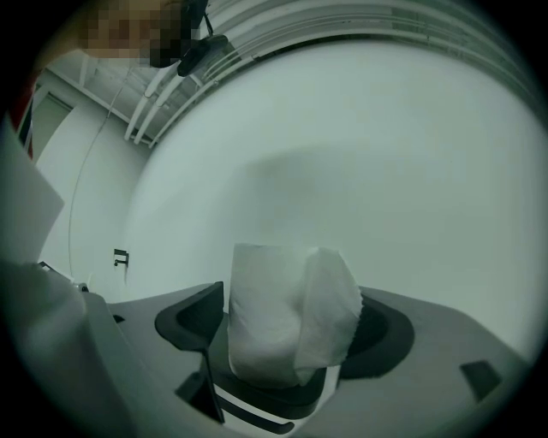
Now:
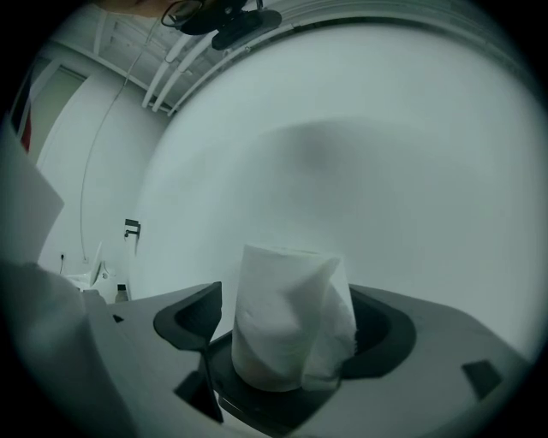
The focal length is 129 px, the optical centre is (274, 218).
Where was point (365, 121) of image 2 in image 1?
[280, 149]
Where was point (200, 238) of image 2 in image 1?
[178, 254]
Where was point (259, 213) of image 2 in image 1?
[214, 229]
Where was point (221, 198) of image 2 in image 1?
[191, 221]
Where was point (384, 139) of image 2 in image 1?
[291, 160]
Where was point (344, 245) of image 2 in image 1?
[262, 242]
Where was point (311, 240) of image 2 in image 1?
[243, 242]
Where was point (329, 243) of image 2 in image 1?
[253, 242]
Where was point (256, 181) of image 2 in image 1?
[212, 206]
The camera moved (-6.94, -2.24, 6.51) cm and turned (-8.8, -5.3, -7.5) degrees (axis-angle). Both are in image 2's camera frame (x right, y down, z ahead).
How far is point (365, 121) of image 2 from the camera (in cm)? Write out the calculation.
Same point in image 1: (280, 149)
Lens distortion: too large to triangulate
Depth ≈ 12.1 cm
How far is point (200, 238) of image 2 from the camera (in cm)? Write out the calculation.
Same point in image 1: (178, 254)
Lens distortion: too large to triangulate
Depth ≈ 22.5 cm
